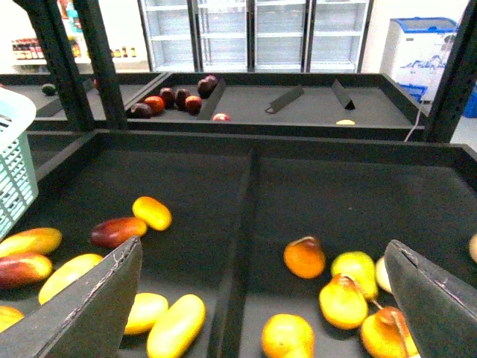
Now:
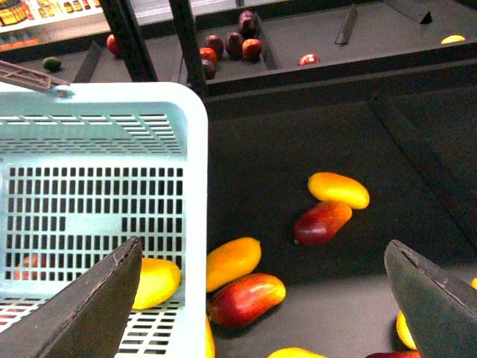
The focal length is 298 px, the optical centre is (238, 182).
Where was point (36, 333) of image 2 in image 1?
on the gripper
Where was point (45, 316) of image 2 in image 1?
on the gripper
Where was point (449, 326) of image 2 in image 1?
on the gripper
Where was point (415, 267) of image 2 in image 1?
on the gripper
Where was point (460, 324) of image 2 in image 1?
on the gripper
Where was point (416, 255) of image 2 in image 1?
on the gripper
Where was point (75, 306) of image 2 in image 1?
on the gripper
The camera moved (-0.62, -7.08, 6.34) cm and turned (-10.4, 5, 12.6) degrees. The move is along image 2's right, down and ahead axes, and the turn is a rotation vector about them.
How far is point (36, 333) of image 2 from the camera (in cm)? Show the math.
In image 1: it moves with the camera, so can't triangulate
Depth ≈ 6.0 cm
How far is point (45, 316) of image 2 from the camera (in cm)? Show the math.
In image 1: it moves with the camera, so can't triangulate
Depth ≈ 6.4 cm
